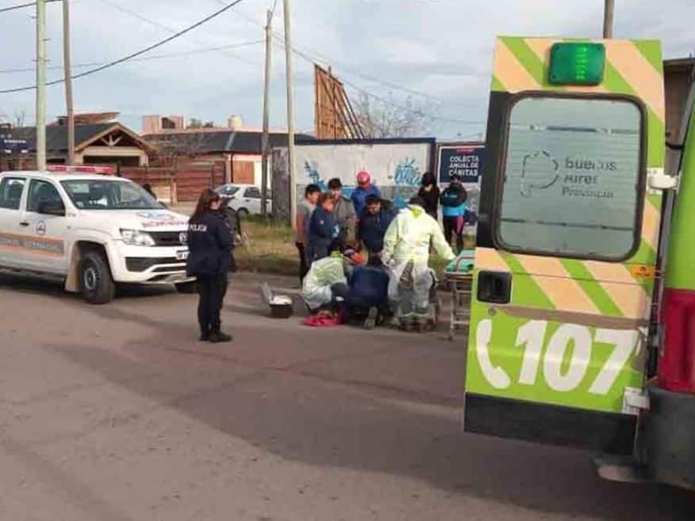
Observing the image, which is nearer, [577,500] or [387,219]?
[577,500]

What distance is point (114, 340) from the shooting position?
1033 cm

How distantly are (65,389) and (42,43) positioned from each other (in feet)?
47.8

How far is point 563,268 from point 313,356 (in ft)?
16.9

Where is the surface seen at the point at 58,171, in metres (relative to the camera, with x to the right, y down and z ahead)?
(-4.54, -1.40, 14.77)

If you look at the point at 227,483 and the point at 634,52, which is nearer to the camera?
the point at 634,52

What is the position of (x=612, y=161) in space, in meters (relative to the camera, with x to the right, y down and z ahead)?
(1.24, -0.46, 4.40)

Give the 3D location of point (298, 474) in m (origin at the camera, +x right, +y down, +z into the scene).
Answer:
(-0.30, 1.31, 5.74)

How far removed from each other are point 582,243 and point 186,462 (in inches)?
116

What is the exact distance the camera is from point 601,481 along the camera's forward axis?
5.62 m

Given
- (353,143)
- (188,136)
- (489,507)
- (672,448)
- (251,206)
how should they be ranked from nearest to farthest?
(672,448) → (489,507) → (353,143) → (251,206) → (188,136)

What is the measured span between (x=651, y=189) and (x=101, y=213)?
396 inches

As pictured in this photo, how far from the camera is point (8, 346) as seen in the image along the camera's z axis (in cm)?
991

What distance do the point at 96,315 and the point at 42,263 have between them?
78.2 inches

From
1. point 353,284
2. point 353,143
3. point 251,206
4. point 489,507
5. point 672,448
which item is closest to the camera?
point 672,448

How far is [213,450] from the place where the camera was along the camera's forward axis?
6.24 metres

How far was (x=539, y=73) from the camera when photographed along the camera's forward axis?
4.52 meters

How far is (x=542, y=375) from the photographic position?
4.57 m

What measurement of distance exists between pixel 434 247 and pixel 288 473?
16.8ft

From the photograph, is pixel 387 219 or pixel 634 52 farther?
pixel 387 219

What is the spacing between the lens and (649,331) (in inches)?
173

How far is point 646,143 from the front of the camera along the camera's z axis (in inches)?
172

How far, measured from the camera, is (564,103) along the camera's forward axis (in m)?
4.48
